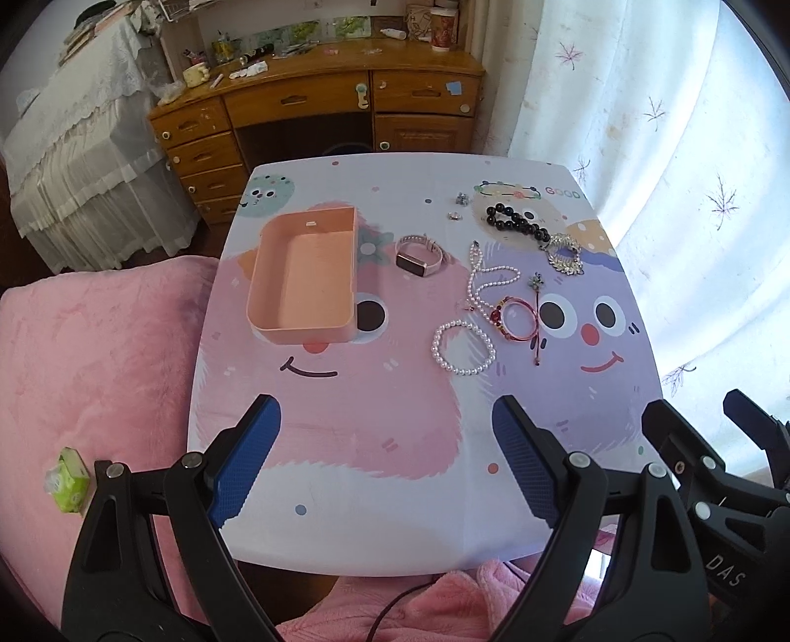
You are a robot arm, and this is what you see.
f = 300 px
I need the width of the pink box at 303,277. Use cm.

About 14.1 centimetres across.

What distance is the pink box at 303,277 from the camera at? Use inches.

Roughly 16.1 inches.

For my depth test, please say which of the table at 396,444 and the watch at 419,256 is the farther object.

The watch is the more distant one.

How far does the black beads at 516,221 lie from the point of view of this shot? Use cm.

43.2 centimetres, roughly.

